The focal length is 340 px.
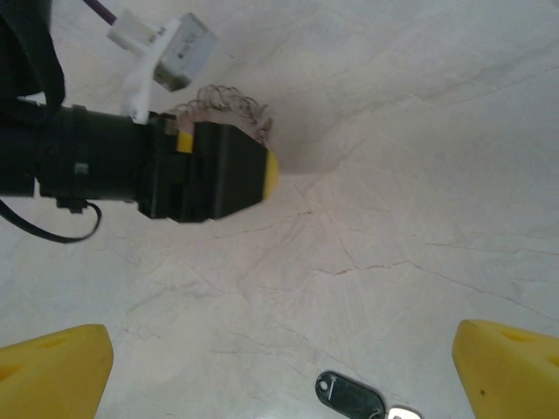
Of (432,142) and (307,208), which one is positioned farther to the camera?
(307,208)

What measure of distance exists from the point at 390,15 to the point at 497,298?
224mm

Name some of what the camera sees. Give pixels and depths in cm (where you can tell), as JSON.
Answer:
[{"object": "purple cable", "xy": [100, 11]}, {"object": "keyring", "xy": [351, 395]}, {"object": "white connector", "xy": [175, 48], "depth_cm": 21.4}]

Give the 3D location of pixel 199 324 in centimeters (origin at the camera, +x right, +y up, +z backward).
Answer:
(-6.8, -10.2, -30.7)

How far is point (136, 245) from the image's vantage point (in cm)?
37.8

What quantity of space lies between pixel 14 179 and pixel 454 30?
29.5 centimetres

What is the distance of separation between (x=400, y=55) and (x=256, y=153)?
0.141 metres

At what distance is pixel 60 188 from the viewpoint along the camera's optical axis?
189mm

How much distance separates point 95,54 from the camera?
53.0 cm

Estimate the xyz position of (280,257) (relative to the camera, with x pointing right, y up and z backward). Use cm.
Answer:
(0.4, -3.8, -27.8)

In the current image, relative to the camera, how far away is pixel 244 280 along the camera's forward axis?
0.292m

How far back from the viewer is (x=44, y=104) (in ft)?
0.573

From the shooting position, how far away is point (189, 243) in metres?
0.336

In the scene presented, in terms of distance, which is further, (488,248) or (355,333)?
(355,333)

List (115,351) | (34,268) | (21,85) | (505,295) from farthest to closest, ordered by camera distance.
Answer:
1. (34,268)
2. (115,351)
3. (505,295)
4. (21,85)

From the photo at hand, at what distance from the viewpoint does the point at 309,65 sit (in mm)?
305

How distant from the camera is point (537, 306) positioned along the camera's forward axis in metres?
0.186

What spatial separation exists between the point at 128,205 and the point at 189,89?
0.497 ft
